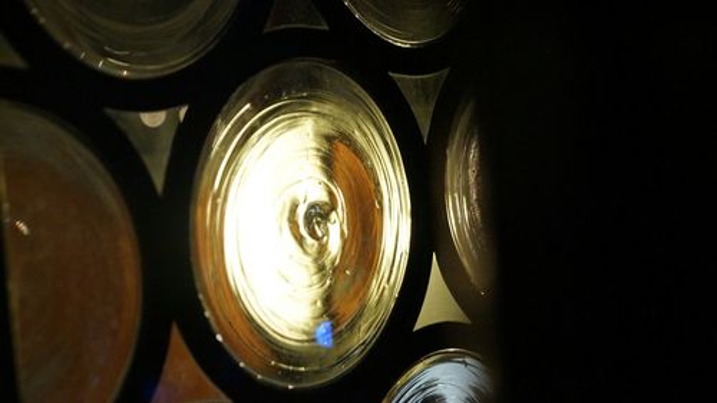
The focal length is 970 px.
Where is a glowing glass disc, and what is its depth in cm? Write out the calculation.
Position in the image: (298, 224)
Edge pixels: (293, 387), (304, 60)
Size in the image = √((304 − 293)² + (387 − 60)²) = 327 px
Actual size ≈ 10.8 cm
Depth = focal length × actual size / size in the image = 970 × 10.8 / 327 = 32.0 cm
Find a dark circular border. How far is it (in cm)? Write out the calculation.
Position in the image: (181, 221)
Edge pixels: (293, 29), (296, 399)
Size in the image = √((296 − 293)² + (399 − 29)²) = 370 px
Actual size ≈ 11.4 cm
Depth = focal length × actual size / size in the image = 970 × 11.4 / 370 = 29.9 cm
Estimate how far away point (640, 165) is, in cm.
40.8
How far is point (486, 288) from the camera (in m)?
0.374
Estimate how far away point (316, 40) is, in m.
0.308
